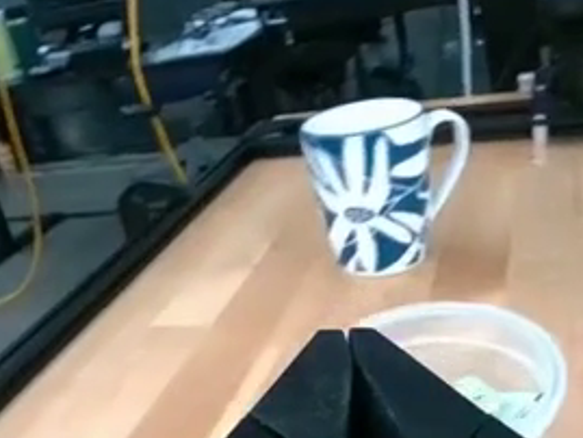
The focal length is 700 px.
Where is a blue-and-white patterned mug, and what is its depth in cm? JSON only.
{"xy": [367, 139], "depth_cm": 43.4}
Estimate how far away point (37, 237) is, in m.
3.449
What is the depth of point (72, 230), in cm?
344.4
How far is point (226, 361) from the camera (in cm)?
43.0
